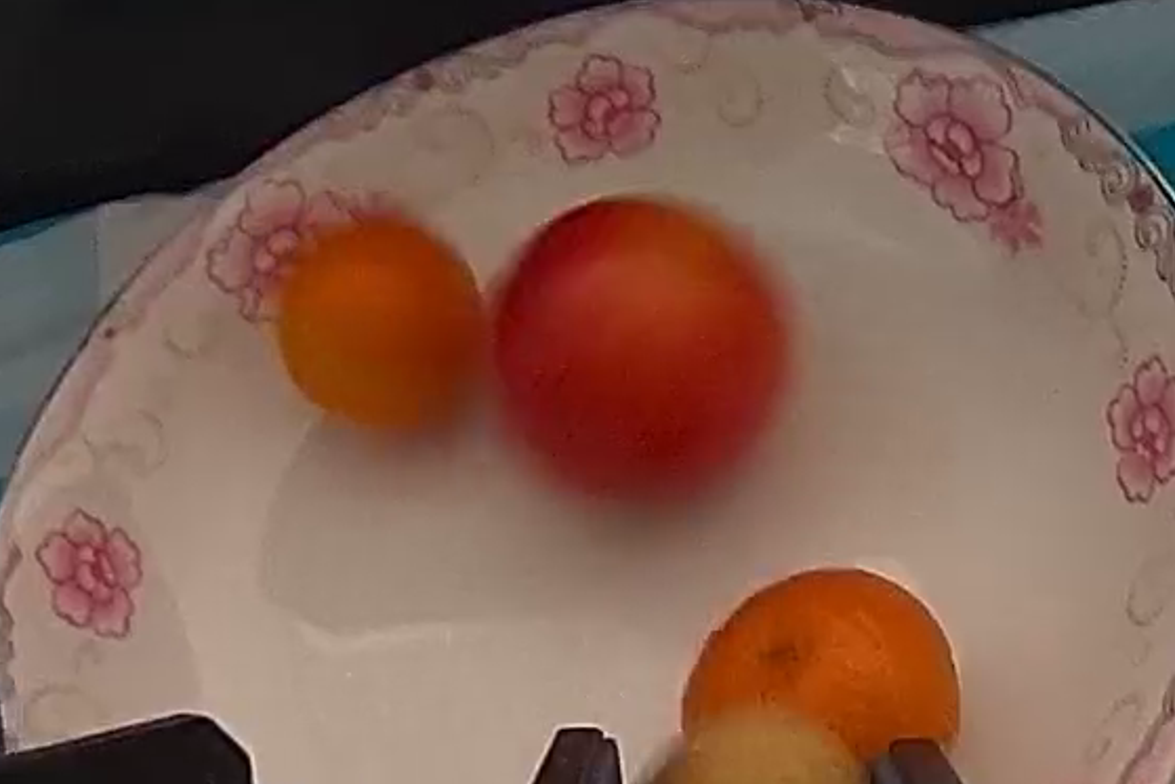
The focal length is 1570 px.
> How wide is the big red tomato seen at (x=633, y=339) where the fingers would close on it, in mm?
It measures about 42 mm.
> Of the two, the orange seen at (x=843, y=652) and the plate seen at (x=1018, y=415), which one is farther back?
The plate, by depth.
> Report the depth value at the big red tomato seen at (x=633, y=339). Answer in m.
Estimated at 0.210 m.
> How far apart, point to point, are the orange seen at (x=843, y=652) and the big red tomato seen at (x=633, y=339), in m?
It comes to 0.056 m.
